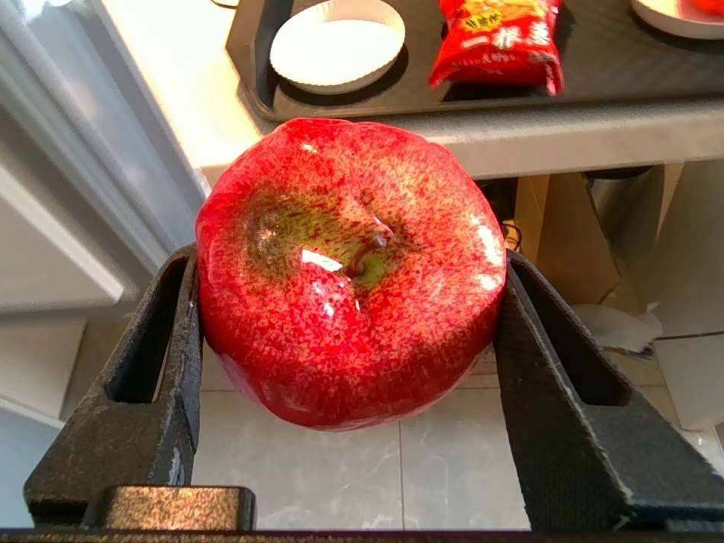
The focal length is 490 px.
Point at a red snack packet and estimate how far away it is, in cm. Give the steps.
Location: (497, 50)
Opposite edges: (441, 47), (556, 47)
Span in pixels = 556 - 441 = 115 px
True span ≈ 6.9 cm
Depth = focal length × true span / span in pixels = 490 × 6.9 / 115 = 29.4 cm
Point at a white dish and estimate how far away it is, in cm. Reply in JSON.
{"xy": [329, 51], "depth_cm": 40.0}
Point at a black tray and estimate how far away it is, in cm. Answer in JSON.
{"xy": [627, 62], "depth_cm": 32.2}
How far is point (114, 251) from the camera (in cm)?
28.2
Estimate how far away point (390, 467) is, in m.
1.034
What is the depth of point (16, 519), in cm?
86.0
